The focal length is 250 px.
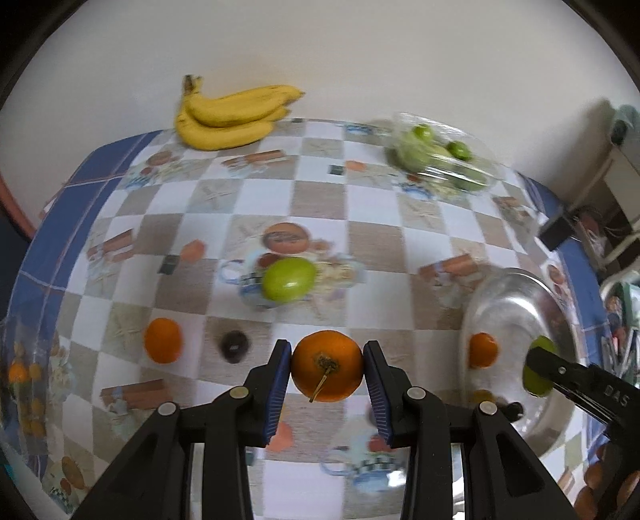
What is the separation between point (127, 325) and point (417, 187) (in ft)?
1.31

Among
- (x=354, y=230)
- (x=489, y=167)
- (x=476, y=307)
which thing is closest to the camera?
(x=476, y=307)

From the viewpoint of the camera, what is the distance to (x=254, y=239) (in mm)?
250

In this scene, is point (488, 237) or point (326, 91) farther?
point (326, 91)

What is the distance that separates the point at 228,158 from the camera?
31.0cm

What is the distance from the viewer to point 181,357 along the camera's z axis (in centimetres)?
18.8

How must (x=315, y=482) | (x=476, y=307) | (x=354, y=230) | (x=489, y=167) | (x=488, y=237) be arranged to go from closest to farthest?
(x=315, y=482) → (x=476, y=307) → (x=354, y=230) → (x=488, y=237) → (x=489, y=167)

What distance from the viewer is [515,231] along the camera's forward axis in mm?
307

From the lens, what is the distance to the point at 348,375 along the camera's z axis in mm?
106

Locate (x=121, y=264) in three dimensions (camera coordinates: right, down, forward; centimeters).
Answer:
(-24.5, -2.1, 22.0)

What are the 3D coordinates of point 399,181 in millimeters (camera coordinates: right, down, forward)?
(105, -141, 313)

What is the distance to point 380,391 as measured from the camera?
83 millimetres

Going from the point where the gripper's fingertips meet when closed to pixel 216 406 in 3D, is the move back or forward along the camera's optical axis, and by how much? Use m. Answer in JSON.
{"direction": "back", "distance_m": 0.061}

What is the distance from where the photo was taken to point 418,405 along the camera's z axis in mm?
70

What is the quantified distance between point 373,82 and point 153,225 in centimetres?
41.0

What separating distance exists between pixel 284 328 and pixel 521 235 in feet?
1.29

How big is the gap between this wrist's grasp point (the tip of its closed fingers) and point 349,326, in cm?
9.1

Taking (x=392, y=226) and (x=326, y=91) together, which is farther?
(x=326, y=91)

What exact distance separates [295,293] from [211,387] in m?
0.11

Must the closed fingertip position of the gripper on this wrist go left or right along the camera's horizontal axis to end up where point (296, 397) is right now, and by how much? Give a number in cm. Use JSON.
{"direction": "left", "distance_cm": 2.3}

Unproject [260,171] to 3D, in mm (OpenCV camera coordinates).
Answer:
(-85, -147, 296)

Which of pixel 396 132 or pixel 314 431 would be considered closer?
pixel 314 431

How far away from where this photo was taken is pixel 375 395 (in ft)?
0.30

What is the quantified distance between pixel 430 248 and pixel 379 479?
24.6 centimetres

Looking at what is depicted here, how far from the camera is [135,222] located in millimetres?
247

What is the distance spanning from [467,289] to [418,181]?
0.17 metres

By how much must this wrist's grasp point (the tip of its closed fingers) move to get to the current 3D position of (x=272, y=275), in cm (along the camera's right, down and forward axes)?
(-4.2, -4.0, 6.8)
